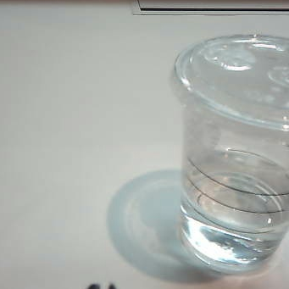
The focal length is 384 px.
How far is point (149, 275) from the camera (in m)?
0.24
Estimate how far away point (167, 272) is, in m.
0.24
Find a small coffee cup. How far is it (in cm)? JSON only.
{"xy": [260, 162], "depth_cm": 18.0}
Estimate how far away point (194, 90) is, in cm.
18.0
